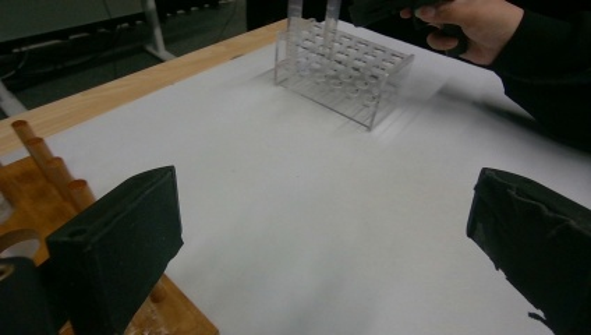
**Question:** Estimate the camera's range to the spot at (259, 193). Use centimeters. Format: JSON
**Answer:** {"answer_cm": 28.0}

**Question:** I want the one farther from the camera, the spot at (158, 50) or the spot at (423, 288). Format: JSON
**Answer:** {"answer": "spot at (158, 50)"}

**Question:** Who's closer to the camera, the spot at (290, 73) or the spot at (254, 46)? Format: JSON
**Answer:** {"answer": "spot at (290, 73)"}

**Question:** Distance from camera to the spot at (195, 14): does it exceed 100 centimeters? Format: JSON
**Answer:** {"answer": true}

